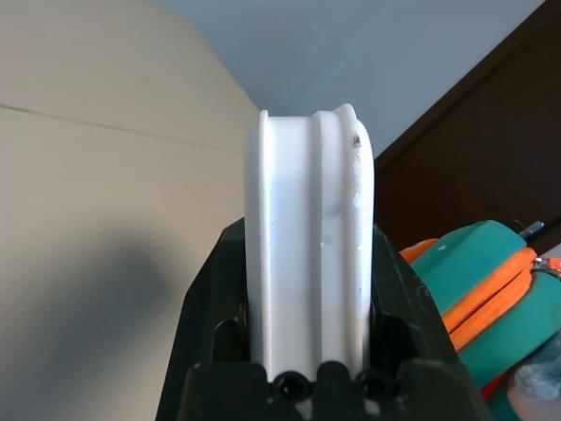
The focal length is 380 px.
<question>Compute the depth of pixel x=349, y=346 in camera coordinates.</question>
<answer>79mm</answer>
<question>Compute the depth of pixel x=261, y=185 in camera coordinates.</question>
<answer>81mm</answer>
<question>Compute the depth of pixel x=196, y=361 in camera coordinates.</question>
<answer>68mm</answer>
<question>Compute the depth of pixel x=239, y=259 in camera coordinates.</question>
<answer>95mm</answer>
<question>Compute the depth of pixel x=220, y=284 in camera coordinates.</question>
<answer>86mm</answer>
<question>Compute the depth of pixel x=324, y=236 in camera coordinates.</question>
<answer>80mm</answer>
